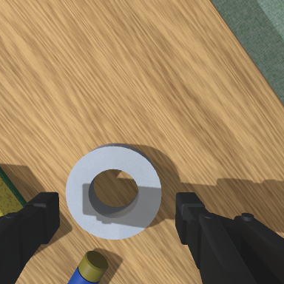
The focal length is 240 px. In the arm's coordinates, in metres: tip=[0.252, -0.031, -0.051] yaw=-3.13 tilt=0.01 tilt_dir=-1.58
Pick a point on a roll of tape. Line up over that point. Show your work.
Roll of tape: pixel (103, 214)
Where the gripper would land: (122, 187)
Gap right in the picture ≈ -0.011 m
Gap up in the picture ≈ -0.013 m
Picture right, in the arm's axes = (cos(yaw), sin(yaw)) = (cos(-3.13), sin(-3.13)) = (-1.000, -0.012)
Picture up, in the arm's axes = (-sin(yaw), cos(yaw)) = (0.012, -1.000)
Move = gap right × picture right + gap up × picture up = -0.011 × (-1.000, -0.012) + (-0.013) × (0.012, -1.000) = (0.011, 0.013) m
New position = tip + move = (0.252, -0.031) + (0.011, 0.013) = (0.263, -0.018) m
Distance to move = √(0.011² + 0.013²) = 0.017 m
Lined up to begin with (within 0.02 m)? 0.017 < 0.02, so yes
